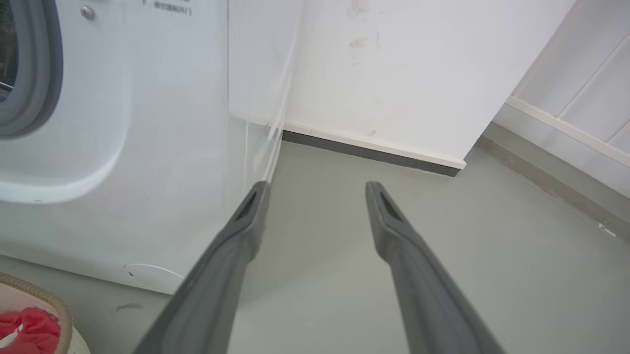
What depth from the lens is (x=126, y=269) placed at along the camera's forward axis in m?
0.366

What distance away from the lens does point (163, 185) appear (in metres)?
0.233

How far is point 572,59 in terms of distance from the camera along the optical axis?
981mm

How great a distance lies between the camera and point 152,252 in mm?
322

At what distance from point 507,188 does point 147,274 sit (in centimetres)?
117.7

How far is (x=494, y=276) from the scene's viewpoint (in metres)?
0.611

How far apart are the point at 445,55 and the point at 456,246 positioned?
0.537m

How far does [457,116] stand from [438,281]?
2.831ft

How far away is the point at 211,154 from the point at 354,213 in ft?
1.776

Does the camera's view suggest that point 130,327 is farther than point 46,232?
Yes

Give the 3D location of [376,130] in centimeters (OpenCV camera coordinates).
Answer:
(21.7, -15.3, 84.2)

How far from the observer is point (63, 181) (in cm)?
26.7

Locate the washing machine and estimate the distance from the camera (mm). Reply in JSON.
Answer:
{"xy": [122, 147], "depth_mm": 205}

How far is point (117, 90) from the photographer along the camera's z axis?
0.191 meters

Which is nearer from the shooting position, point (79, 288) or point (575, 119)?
point (79, 288)

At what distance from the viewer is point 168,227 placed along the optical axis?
28.1cm

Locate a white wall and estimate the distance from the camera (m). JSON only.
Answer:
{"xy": [403, 74], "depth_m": 0.721}

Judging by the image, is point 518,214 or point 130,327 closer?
point 130,327

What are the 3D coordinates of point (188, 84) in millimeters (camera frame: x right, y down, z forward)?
(-87, -62, 166)
